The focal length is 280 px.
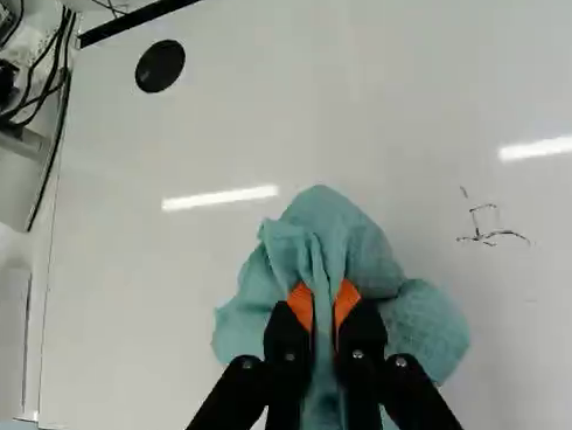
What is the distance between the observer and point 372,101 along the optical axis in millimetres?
325

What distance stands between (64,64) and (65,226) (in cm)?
32.6

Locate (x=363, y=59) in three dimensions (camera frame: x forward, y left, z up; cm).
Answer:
(34.5, -9.4, 18.6)

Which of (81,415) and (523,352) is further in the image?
(81,415)

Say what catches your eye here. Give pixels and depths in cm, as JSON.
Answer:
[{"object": "towel", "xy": [340, 234], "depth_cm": 14.5}, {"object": "table", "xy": [148, 339], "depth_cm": 34.9}]

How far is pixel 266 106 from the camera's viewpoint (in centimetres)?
37.8

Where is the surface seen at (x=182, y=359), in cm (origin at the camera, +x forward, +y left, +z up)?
(32.5, 12.0, -16.8)

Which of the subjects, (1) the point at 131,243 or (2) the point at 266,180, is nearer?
(2) the point at 266,180

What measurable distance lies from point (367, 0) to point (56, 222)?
533 mm

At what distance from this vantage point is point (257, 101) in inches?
15.18

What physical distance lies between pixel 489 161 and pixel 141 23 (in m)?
0.560

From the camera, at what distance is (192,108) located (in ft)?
1.388

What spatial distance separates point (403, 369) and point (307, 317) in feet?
0.152

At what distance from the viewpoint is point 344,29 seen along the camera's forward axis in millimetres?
366

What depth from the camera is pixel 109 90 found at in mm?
498

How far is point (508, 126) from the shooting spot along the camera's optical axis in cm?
26.3

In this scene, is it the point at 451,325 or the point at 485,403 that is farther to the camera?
the point at 485,403

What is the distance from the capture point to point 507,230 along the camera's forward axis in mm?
238
